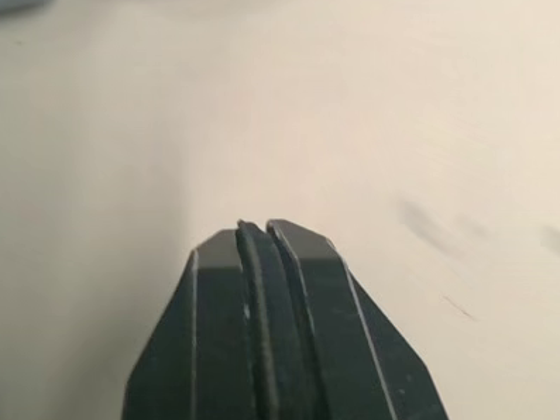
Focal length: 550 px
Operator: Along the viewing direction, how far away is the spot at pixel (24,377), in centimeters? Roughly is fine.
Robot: about 12 cm
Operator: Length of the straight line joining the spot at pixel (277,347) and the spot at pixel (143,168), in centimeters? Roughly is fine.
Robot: about 10 cm
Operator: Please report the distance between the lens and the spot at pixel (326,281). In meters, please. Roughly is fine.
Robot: about 0.07 m
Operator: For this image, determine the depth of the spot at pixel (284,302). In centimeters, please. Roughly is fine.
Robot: about 7 cm
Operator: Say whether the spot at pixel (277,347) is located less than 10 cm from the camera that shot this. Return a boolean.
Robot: true
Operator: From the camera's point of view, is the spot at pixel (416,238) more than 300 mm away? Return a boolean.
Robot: false
